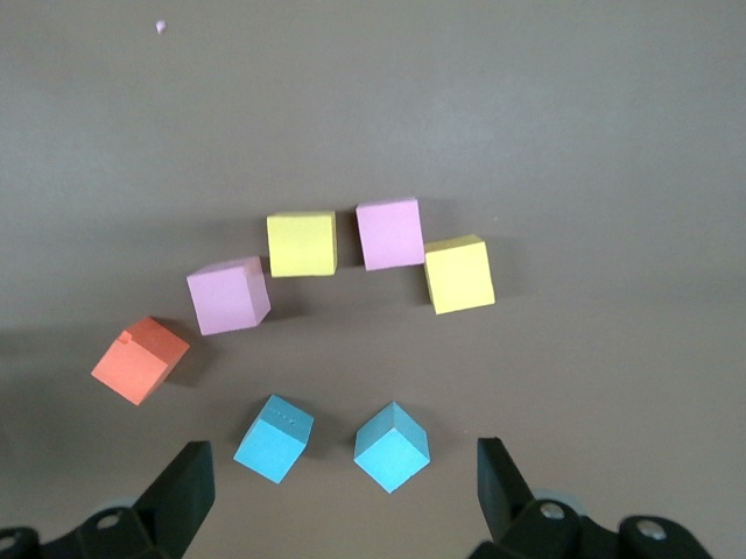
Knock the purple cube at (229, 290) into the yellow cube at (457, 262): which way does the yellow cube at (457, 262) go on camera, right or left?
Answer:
right
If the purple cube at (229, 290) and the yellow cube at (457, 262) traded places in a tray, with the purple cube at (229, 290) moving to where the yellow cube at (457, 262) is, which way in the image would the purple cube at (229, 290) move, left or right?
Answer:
right
